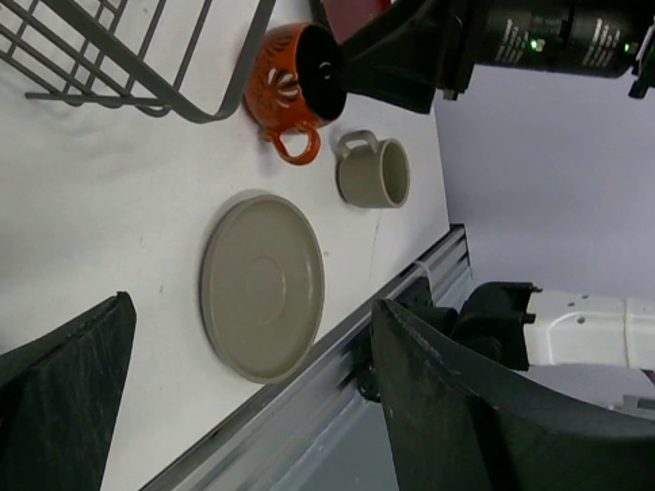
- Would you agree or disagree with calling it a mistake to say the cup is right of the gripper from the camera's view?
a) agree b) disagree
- b) disagree
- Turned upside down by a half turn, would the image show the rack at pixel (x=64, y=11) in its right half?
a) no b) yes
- b) yes
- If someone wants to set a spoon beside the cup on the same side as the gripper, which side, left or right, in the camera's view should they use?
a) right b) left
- b) left
